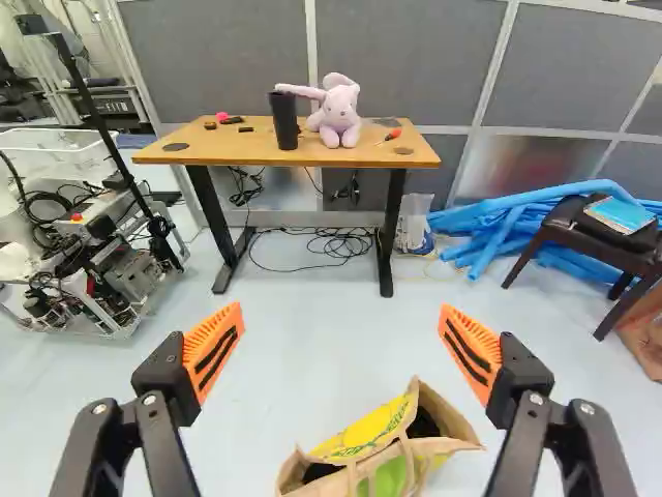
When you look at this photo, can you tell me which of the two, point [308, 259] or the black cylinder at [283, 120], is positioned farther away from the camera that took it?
Point [308, 259]
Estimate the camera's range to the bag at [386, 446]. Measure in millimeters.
587 mm
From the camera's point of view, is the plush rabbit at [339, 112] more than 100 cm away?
No
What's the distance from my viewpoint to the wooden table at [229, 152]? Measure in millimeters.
795 mm
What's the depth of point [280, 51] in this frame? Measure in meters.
1.059 m
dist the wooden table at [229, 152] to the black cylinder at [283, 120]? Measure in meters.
0.205 m
